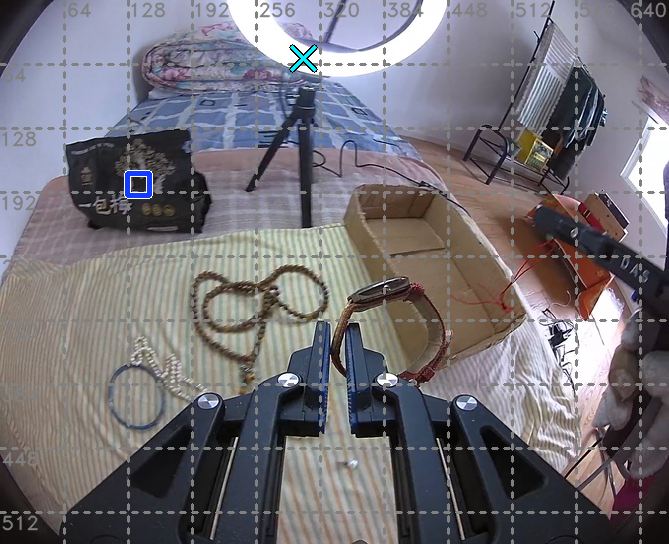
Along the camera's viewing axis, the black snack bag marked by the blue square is 10 inches out.
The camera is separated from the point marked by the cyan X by 9 inches.
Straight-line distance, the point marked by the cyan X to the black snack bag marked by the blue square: 10 inches.
